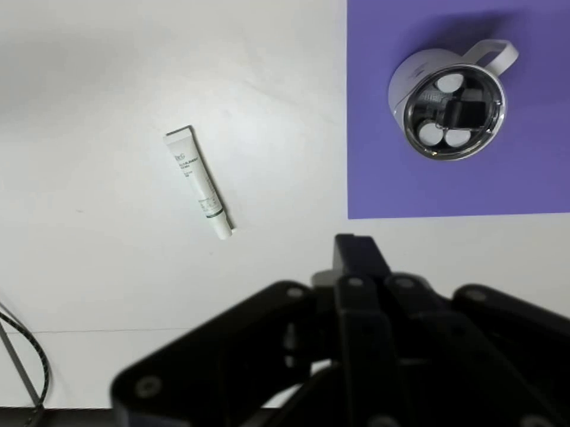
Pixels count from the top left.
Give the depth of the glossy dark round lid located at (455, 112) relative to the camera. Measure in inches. The camera is 14.9 inches from the glossy dark round lid located at (455, 112).
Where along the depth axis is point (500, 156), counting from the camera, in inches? I'd say 19.4 inches.
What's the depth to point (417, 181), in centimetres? 51.2 centimetres or so.
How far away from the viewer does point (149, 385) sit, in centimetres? I'd estimate 8.5 centimetres.
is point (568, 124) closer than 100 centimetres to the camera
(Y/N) Y
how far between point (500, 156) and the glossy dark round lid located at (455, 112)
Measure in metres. 0.150 metres
